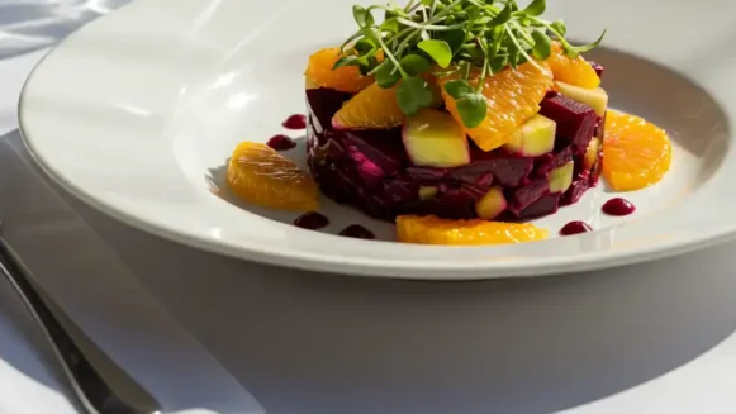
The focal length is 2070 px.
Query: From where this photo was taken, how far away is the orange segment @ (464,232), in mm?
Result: 634 mm
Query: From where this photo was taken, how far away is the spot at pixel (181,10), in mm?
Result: 767 mm
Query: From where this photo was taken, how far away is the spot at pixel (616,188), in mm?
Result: 701 mm
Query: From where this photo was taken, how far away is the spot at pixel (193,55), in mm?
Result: 751 mm
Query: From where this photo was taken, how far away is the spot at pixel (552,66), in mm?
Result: 681 mm
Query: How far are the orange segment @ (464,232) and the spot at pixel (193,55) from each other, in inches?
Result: 6.4 in
